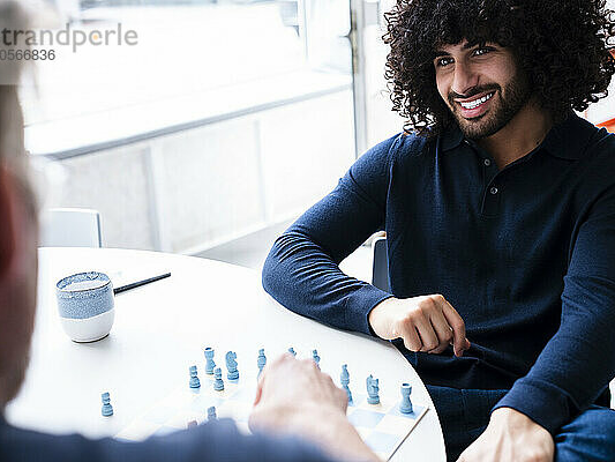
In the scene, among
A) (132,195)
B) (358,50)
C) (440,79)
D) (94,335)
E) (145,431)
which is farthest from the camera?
(358,50)

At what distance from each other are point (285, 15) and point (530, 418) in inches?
111

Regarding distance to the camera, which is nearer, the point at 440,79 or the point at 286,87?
the point at 440,79

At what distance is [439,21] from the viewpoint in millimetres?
1573

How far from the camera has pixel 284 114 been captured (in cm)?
376

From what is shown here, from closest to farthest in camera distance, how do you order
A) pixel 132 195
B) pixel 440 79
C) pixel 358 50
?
pixel 440 79
pixel 132 195
pixel 358 50

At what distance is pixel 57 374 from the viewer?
3.91 feet

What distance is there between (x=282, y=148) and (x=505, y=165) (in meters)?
2.34

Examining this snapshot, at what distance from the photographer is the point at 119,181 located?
3069 mm

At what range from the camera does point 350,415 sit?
1.04m

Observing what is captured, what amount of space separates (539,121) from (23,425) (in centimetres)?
138

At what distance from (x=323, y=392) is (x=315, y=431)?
83 millimetres

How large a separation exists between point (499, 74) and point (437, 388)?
2.12 ft

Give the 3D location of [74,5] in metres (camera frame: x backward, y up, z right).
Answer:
(-2.74, 0.79, -0.81)

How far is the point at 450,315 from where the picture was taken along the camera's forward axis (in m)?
1.25

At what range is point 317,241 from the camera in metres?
1.55

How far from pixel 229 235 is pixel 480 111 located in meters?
2.19

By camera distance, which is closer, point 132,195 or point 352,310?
point 352,310

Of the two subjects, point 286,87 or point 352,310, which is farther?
point 286,87

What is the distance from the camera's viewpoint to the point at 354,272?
11.5 feet

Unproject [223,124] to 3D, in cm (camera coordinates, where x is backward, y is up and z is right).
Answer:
(-338, 46, -36)

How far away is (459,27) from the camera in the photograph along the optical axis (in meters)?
1.56

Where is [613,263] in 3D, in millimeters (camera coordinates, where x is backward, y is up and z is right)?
(-1295, -55, 510)
